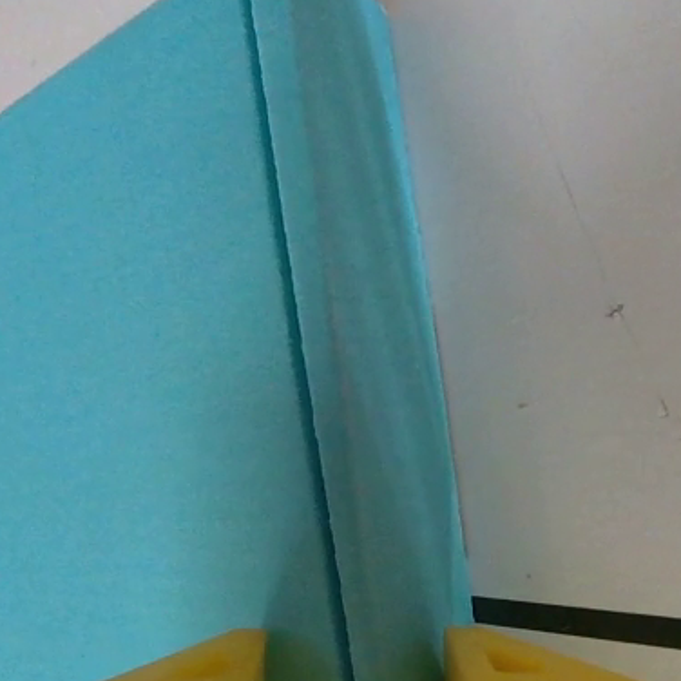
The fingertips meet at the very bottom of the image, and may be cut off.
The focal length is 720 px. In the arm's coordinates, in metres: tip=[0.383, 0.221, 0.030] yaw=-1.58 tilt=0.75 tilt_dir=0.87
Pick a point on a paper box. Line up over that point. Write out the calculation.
Paper box: pixel (37, 471)
Spot straight below the gripper: (357, 668)
Error right in the picture: about -0.063 m
Error up in the picture: about 0.023 m
Picture right, in the arm's axes = (cos(yaw), sin(yaw)) = (cos(-1.58), sin(-1.58)) = (-0.009, -1.000)
Picture up, in the arm's axes = (-sin(yaw), cos(yaw)) = (1.000, -0.009)
Move = error right * picture right + error up * picture up = -0.063 * (-0.009, -1.000) + 0.023 * (1.000, -0.009) = (0.024, 0.063) m
Target = tip + move = (0.383, 0.221) + (0.024, 0.063) = (0.407, 0.284) m
Distance to move = sqrt(0.024^2 + 0.063^2) = 0.067 m
Lined up before moving (within 0.02 m)? 0.067 >= 0.02, so no
